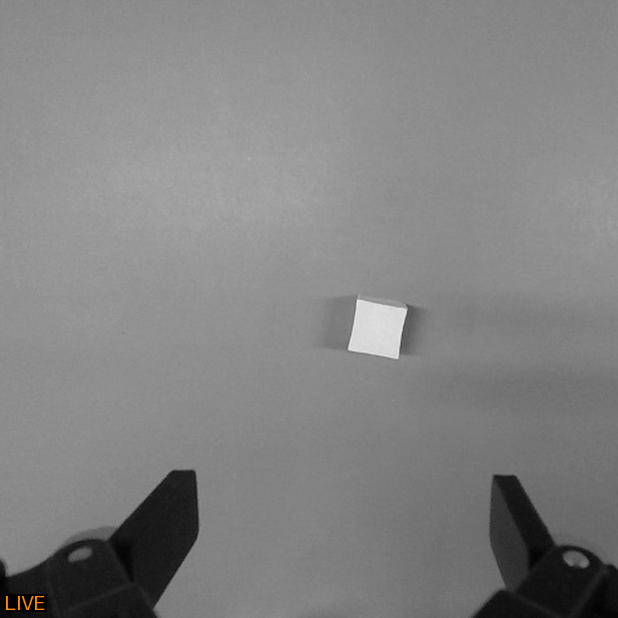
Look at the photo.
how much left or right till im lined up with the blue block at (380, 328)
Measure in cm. right by 1.5 cm
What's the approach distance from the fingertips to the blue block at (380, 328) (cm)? 40.9 cm
